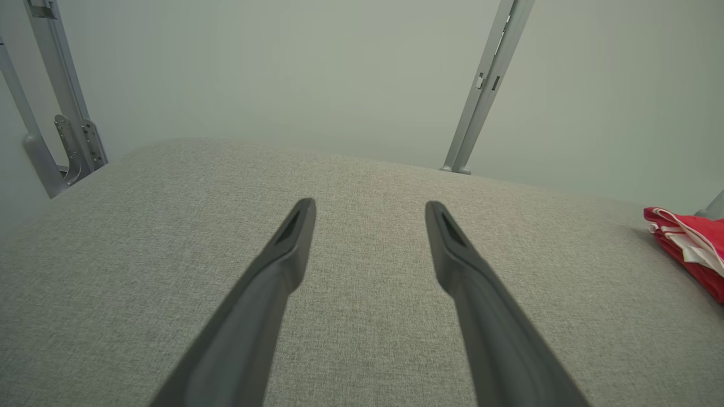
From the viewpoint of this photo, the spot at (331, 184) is 35.9 centimetres away.
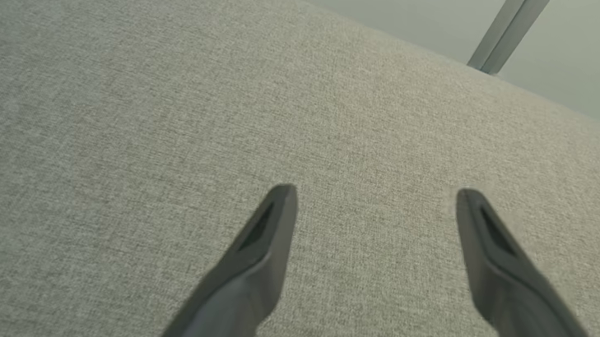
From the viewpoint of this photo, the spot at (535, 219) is 24.3 centimetres away.
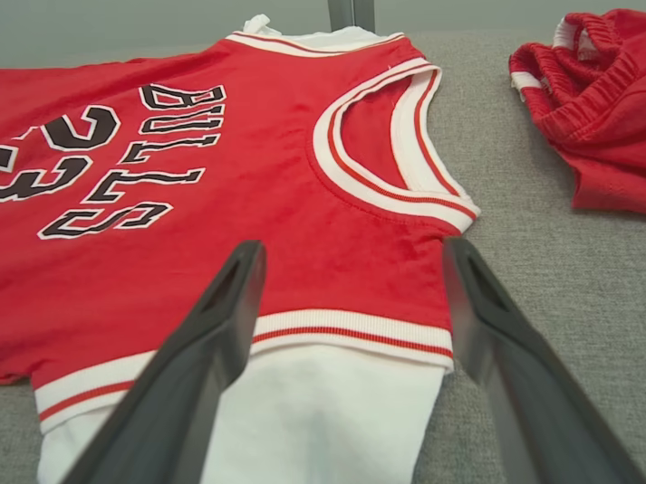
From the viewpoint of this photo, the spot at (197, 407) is 7.4 centimetres away.
